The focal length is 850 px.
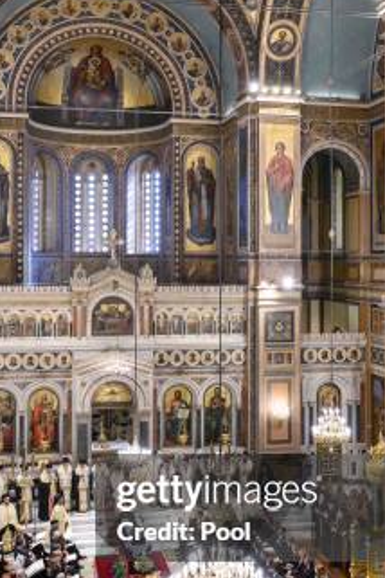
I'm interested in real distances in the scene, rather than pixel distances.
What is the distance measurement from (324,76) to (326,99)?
664 mm

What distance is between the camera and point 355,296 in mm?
24444

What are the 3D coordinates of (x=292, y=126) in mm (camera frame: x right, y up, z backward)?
(2563, 4151, -21999)

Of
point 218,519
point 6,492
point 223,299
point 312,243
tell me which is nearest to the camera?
point 218,519

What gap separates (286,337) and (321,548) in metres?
5.97

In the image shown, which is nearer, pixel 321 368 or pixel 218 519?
pixel 218 519

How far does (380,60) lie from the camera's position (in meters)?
23.1

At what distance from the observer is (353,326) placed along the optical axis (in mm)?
24673

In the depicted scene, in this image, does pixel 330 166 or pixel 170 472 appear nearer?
pixel 170 472

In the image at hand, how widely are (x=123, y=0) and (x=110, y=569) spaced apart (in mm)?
15816

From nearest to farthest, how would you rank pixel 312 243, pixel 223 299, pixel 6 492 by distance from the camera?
pixel 6 492 → pixel 223 299 → pixel 312 243

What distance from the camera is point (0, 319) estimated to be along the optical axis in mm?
21665

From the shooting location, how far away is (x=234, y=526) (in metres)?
12.3

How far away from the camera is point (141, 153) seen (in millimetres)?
26631

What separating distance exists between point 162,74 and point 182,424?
33.6ft

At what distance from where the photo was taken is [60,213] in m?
26.2

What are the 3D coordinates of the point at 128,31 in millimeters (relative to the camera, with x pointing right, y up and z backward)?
(-1855, 7445, -24854)

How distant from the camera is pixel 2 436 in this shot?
21.7m

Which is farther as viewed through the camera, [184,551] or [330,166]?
[330,166]

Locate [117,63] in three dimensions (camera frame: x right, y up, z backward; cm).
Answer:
(-232, 697, -2658)

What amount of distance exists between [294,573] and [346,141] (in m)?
12.7

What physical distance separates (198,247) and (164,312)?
10.9 ft

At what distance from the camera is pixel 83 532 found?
19372 mm
